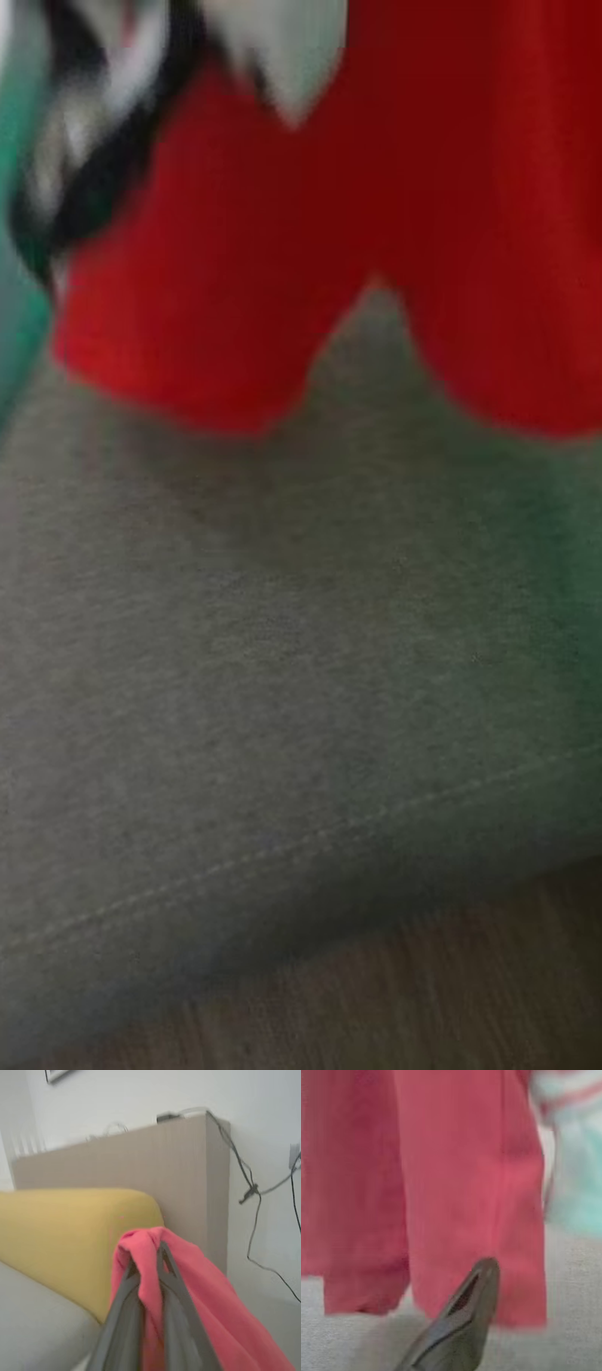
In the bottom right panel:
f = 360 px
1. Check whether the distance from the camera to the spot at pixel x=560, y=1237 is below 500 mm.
Yes.
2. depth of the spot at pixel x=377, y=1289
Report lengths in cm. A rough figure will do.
27 cm.
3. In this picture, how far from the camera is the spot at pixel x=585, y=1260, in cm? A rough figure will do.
34 cm.
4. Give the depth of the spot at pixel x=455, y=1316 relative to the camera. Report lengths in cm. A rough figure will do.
9 cm.
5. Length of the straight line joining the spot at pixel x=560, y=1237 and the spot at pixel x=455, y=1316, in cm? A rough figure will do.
31 cm.
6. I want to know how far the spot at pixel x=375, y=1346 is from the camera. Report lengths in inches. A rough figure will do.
12 in.
